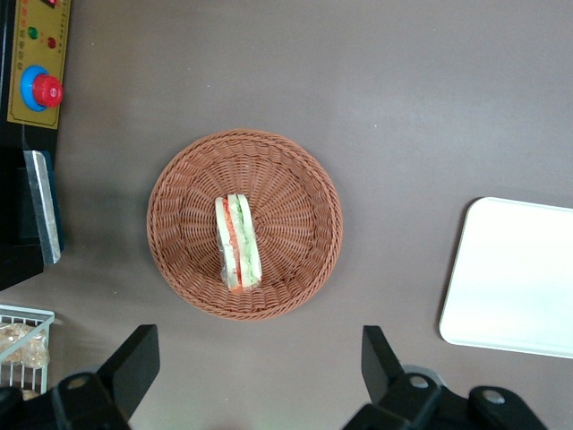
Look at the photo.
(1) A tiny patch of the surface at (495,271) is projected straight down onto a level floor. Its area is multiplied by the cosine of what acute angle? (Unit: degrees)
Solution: 1°
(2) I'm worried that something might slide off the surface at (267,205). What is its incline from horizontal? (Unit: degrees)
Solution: 3°
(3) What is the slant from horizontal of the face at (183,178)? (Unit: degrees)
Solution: 55°
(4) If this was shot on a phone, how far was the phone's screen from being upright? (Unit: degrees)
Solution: 80°
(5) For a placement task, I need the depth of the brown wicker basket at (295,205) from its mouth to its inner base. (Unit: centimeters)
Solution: 4.2 centimeters
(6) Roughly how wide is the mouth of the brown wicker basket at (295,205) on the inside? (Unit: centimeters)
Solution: 27.3 centimeters
